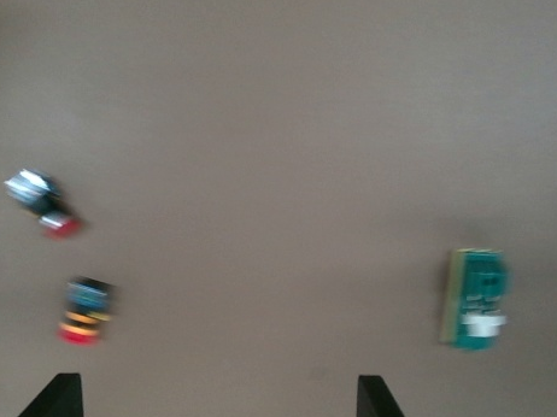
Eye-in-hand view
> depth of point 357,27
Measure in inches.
~21.8 in
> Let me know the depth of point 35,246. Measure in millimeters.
~553 mm
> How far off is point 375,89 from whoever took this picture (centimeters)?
~56.4 cm
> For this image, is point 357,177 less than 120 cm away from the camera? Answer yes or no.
yes
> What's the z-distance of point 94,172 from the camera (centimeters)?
~54.9 cm
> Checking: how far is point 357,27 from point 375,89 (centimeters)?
~7.5 cm
